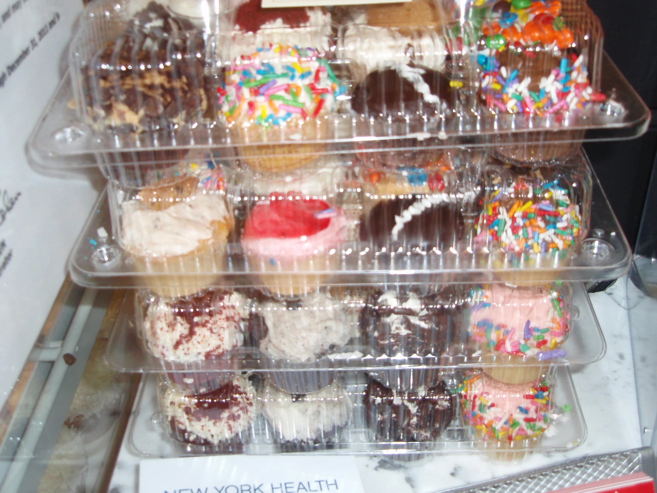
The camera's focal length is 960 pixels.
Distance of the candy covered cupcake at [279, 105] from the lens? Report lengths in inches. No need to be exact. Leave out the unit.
19
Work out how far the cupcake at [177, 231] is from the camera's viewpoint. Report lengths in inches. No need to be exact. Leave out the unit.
21
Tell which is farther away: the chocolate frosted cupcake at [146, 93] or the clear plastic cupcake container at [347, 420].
clear plastic cupcake container
